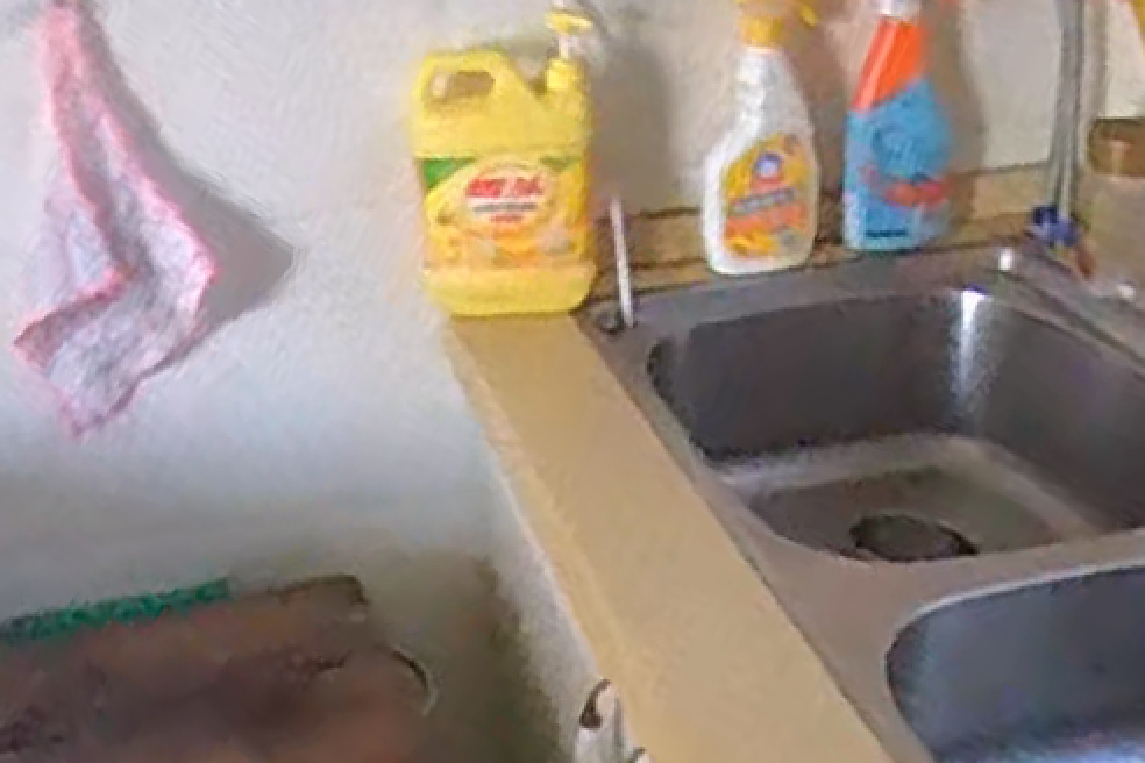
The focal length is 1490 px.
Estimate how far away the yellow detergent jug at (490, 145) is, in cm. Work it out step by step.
Edges: (553, 10), (561, 313)
Physical size ≈ 25.2 cm
Size in pixels = √((561 - 553)² + (313 - 10)²) = 303 px
Depth = focal length × physical size / size in pixels = 1490 × 25.2 / 303 = 123.9 cm
